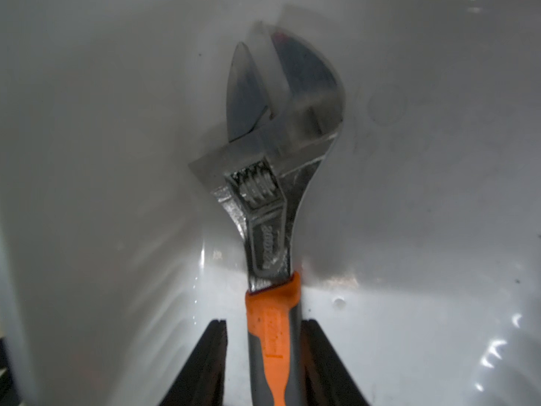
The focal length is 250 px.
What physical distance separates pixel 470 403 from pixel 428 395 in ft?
0.05

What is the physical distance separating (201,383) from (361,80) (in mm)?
100

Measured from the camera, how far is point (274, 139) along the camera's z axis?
8.8cm

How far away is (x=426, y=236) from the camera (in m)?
0.10

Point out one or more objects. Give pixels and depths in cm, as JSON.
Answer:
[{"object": "adjustable wrench", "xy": [270, 212], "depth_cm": 9.5}]

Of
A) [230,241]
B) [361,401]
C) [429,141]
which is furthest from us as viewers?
[230,241]

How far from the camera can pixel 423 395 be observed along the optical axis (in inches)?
4.85

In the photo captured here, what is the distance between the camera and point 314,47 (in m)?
0.08

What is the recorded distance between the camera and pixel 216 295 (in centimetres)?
12.0

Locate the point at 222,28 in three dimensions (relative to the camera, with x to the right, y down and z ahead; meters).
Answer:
(-0.016, -0.055, 0.081)

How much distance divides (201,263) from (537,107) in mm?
130

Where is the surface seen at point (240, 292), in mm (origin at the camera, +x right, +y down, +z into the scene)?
(-14, 39, 118)

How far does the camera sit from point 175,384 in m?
0.07

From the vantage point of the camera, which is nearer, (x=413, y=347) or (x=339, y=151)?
(x=339, y=151)

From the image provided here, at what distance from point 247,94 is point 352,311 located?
0.10 metres

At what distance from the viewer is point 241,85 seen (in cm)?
8.5

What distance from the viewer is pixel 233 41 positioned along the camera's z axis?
8.2cm

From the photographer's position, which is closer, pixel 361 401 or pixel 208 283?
pixel 361 401
